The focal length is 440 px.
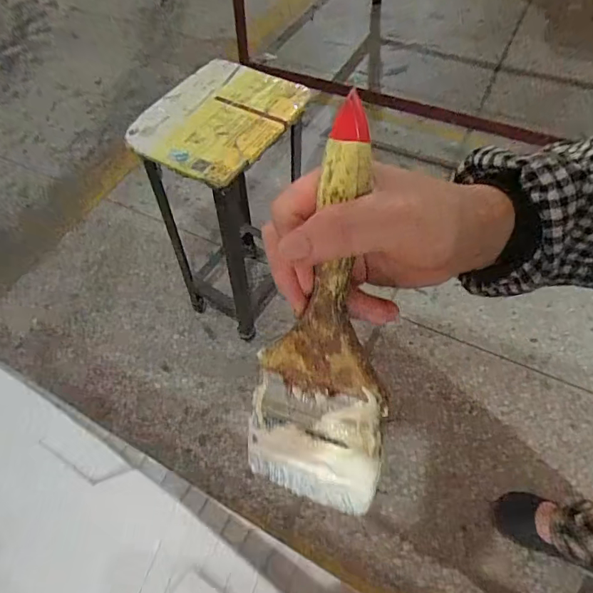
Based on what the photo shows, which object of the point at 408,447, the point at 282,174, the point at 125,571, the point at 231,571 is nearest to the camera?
the point at 231,571

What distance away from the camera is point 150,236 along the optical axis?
127.7cm

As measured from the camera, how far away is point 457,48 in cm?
186.9

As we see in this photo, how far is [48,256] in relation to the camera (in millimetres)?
1301

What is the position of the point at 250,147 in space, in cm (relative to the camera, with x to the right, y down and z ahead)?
(-7.5, -24.3, 71.9)

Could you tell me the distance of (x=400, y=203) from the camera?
20.1 centimetres

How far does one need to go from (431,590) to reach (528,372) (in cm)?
52.6

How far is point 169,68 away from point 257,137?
1.272 meters

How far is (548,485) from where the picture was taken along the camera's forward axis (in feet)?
3.059

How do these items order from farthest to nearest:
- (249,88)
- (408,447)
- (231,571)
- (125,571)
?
(408,447), (249,88), (125,571), (231,571)

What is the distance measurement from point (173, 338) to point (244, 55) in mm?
843

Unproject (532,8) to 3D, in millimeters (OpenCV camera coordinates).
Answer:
(1028, -1258, 1924)

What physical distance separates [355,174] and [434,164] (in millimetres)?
1428

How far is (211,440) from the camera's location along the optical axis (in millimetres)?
991

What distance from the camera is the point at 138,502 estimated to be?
0.236m

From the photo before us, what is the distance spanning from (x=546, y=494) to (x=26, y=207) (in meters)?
1.566

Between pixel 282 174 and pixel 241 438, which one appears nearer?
pixel 241 438

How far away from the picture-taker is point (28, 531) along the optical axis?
24.9 centimetres

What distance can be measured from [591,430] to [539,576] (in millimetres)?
341

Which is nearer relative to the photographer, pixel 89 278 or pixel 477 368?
pixel 477 368

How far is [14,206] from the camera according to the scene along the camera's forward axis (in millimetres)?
1335

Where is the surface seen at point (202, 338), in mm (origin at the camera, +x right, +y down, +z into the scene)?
(-242, 107, 1130)

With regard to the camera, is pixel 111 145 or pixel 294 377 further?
pixel 111 145
